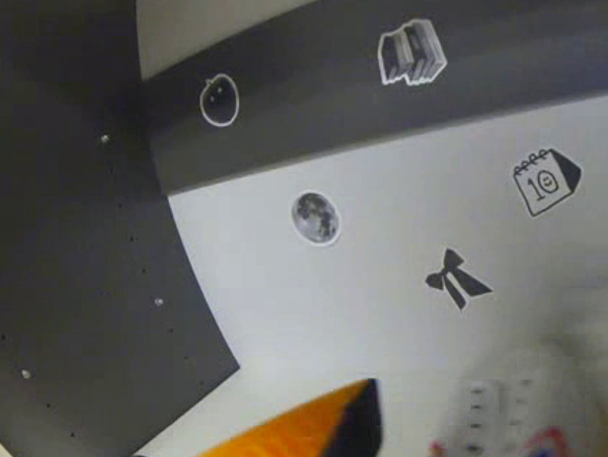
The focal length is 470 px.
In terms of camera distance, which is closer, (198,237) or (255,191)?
(255,191)

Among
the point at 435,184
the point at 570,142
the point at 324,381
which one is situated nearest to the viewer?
the point at 570,142

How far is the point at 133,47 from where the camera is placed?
36.9 cm

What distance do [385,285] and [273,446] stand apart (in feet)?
0.657

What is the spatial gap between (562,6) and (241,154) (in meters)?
0.243

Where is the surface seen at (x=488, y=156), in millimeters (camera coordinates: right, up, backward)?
(104, 47, -240)

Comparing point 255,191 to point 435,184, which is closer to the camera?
point 435,184

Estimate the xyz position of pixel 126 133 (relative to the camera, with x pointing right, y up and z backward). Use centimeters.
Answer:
(-16.1, 8.4, -37.0)

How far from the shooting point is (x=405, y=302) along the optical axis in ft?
0.981

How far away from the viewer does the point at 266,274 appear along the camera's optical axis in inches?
14.04

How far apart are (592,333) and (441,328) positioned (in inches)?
4.00

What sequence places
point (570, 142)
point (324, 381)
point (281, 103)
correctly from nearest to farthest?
point (570, 142), point (281, 103), point (324, 381)

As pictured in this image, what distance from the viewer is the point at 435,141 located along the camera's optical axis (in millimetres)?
254

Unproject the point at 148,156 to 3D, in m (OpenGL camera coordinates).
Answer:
(-0.143, 0.065, -0.387)

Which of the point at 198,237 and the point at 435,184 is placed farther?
the point at 198,237

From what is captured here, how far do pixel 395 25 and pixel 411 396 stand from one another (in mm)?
280

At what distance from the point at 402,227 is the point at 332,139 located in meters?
0.078

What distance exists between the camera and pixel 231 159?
0.340 m

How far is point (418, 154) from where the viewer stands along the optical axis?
0.262m

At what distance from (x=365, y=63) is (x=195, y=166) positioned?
0.170 meters

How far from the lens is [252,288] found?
1.215 feet

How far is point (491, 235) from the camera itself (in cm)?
25.3

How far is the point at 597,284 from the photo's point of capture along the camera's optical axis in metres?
0.227
